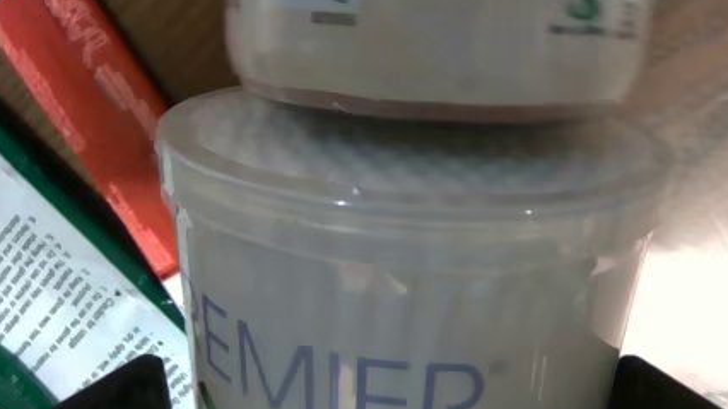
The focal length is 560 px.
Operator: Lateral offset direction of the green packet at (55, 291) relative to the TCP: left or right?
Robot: Easy: left.
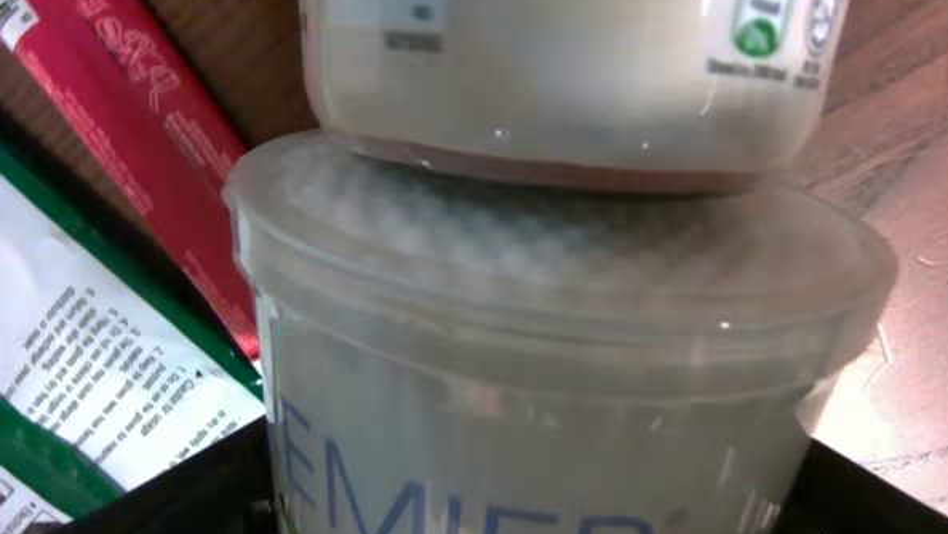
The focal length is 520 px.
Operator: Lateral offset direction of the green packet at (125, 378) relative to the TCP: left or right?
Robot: Easy: left.
